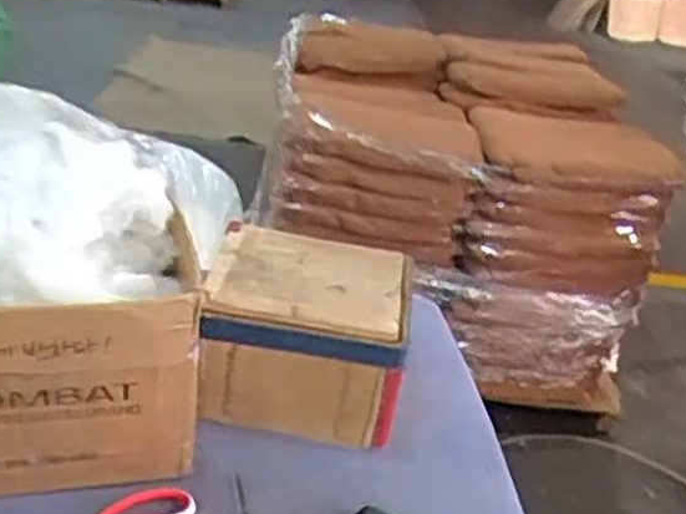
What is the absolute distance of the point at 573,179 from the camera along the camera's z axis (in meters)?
1.927

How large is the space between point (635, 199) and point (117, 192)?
58.07 inches

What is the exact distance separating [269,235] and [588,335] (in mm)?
1319

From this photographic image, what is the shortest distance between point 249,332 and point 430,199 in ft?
3.519

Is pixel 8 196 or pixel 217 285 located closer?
pixel 8 196

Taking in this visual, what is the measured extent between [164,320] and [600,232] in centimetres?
149.1

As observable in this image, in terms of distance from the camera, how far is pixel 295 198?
2.008 metres

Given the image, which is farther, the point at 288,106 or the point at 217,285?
the point at 288,106

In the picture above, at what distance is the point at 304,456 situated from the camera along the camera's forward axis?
0.891 m

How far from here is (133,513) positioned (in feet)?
2.554

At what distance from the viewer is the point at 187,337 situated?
2.497 ft

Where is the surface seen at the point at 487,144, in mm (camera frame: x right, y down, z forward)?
(294, -229, 1884)

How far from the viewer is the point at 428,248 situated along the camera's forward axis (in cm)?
192.6

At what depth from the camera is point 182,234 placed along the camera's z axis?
89.1cm

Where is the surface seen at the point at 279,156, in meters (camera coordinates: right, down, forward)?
(-0.139, -0.221, 1.995)

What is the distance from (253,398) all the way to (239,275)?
130 millimetres

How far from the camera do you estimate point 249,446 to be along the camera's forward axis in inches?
34.97

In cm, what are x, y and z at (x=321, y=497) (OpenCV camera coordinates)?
(-2.0, 22.1, 83.6)

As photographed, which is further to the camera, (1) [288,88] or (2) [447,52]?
(2) [447,52]

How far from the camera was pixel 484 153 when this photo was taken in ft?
6.249

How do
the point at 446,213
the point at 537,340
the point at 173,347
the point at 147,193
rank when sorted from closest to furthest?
the point at 173,347 → the point at 147,193 → the point at 446,213 → the point at 537,340

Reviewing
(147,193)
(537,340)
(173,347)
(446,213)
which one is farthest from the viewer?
(537,340)

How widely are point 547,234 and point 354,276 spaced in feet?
3.657
